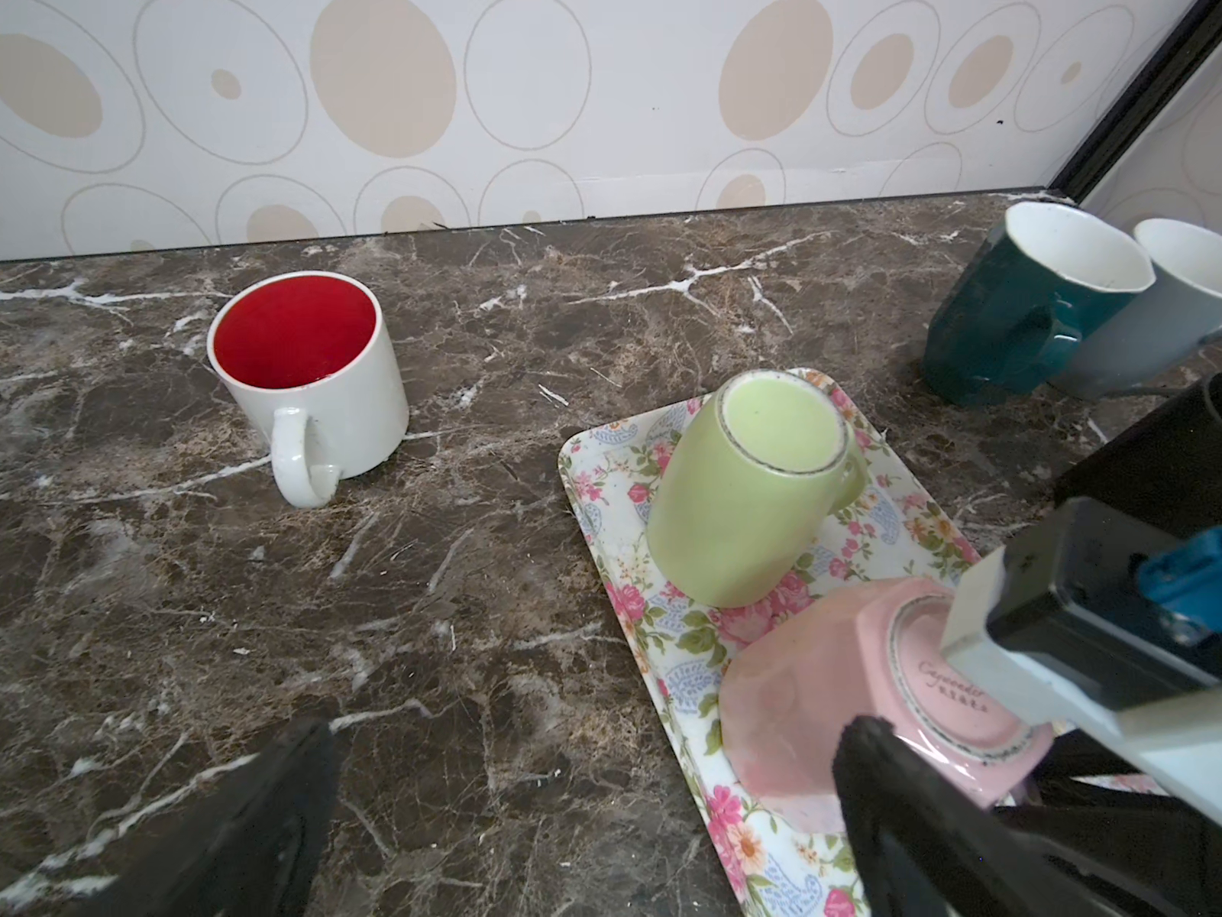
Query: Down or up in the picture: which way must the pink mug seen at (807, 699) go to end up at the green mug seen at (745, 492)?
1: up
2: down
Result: 1: up
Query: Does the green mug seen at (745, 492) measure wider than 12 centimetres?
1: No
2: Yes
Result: 1: No
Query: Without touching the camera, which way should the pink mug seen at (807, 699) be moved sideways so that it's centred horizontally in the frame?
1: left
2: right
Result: 1: left
